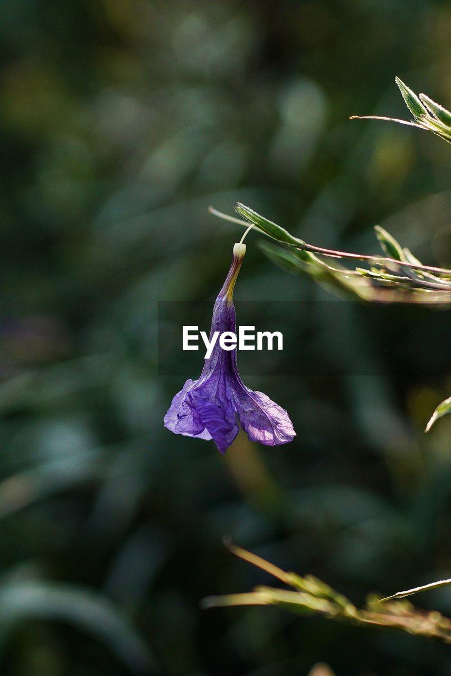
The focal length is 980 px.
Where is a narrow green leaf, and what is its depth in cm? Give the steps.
Position in the image: (267, 226)
Endpoints: (235, 206), (299, 245)
Size in the image = sqrt((299 - 235)^2 + (245 - 206)^2) = 75 px
Physical size: about 1.4 cm
Distance = focal length * physical size / size in the image = 980 * 1.4 / 75 = 18.3 cm
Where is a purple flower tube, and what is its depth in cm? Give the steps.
Position in the image: (227, 389)
Endpoints: (227, 448), (233, 247)
Size in the image = sqrt((233 - 227)^2 + (448 - 247)^2) = 201 px
Physical size: about 4.2 cm
Distance = focal length * physical size / size in the image = 980 * 4.2 / 201 = 20.5 cm
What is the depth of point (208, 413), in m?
0.202
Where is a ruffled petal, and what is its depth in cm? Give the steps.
Position in the image: (263, 418)
Endpoints: (235, 391), (287, 442)
Size in the image = sqrt((287 - 235)^2 + (442 - 391)^2) = 73 px
Physical size: about 1.5 cm
Distance = focal length * physical size / size in the image = 980 * 1.5 / 73 = 20.1 cm
